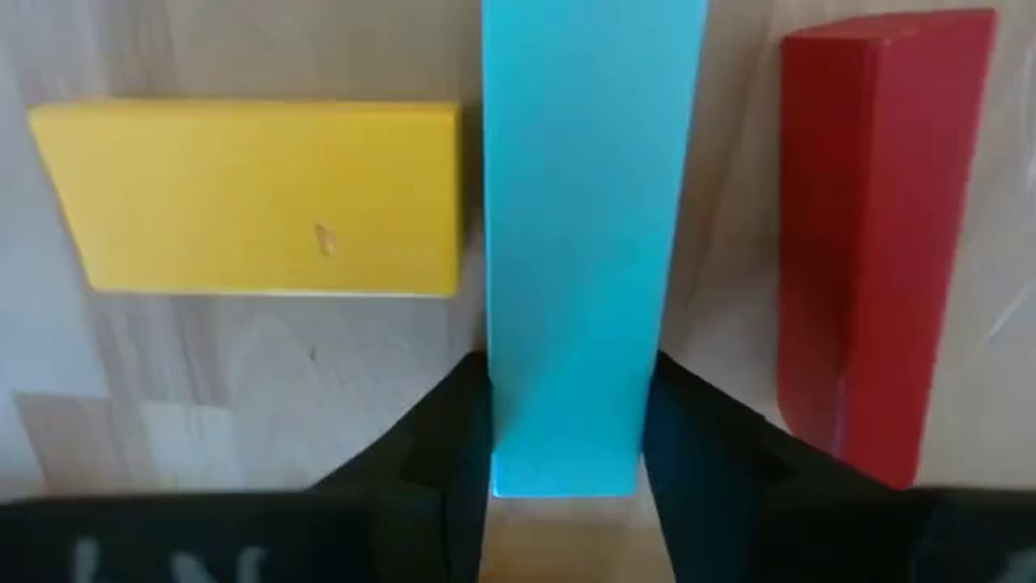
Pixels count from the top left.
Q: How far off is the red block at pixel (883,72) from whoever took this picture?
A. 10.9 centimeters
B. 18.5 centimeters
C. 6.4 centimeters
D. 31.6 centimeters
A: C
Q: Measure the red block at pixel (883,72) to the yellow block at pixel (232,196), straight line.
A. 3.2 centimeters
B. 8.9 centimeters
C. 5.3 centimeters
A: B
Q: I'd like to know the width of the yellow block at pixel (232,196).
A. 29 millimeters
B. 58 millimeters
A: A
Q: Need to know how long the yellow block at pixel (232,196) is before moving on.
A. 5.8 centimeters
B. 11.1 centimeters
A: A
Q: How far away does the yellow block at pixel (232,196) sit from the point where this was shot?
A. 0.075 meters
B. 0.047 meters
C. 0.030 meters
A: A
